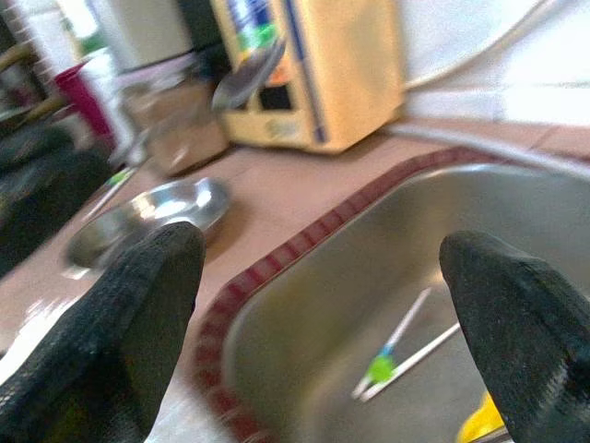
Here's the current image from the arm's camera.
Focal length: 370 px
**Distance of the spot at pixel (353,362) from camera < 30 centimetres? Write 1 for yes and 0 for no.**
0

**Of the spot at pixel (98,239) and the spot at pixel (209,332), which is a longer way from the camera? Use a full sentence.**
Between the spot at pixel (98,239) and the spot at pixel (209,332), the more distant from the lens is the spot at pixel (98,239).

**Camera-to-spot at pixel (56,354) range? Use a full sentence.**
The estimated depth of the spot at pixel (56,354) from the camera is 5.5 centimetres.

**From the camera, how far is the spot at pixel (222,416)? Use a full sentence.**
The spot at pixel (222,416) has a depth from the camera of 17.7 centimetres.

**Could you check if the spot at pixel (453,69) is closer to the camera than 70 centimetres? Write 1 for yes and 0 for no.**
1

